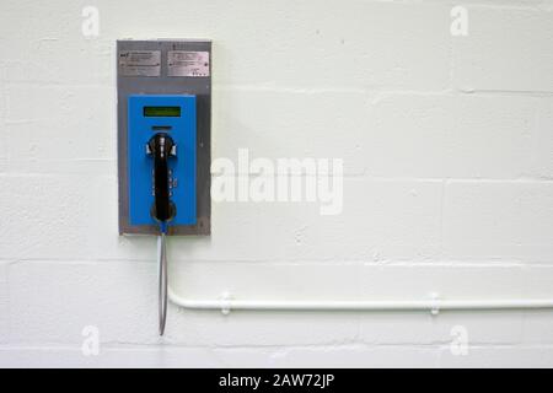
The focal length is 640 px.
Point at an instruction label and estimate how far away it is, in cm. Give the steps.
Position in the image: (187, 63)
Opposite edges: (167, 63), (208, 64)
Span in pixels = √((208 - 167)² + (64 - 63)²) = 41 px
True span ≈ 9.6 cm
Depth = focal length × true span / span in pixels = 640 × 9.6 / 41 = 149.9 cm
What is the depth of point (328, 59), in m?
1.536
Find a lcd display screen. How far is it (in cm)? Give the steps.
Position in the image: (162, 112)
Opposite edges: (144, 112), (180, 112)
Span in pixels = 180 - 144 = 36 px
True span ≈ 8.2 cm
Depth = focal length × true span / span in pixels = 640 × 8.2 / 36 = 145.8 cm
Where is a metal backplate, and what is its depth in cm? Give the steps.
Position in the image: (166, 79)
Opposite edges: (161, 39), (173, 233)
Span in pixels = √((173 - 161)² + (233 - 39)²) = 194 px
True span ≈ 45.9 cm
Depth = focal length × true span / span in pixels = 640 × 45.9 / 194 = 151.4 cm
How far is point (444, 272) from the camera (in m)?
1.604
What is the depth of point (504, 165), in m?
1.577
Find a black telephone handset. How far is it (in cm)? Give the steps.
Position in the image: (161, 177)
Opposite edges: (160, 133), (162, 222)
Span in pixels = √((162 - 160)² + (222 - 133)²) = 89 px
True span ≈ 20.3 cm
Depth = focal length × true span / span in pixels = 640 × 20.3 / 89 = 146.0 cm
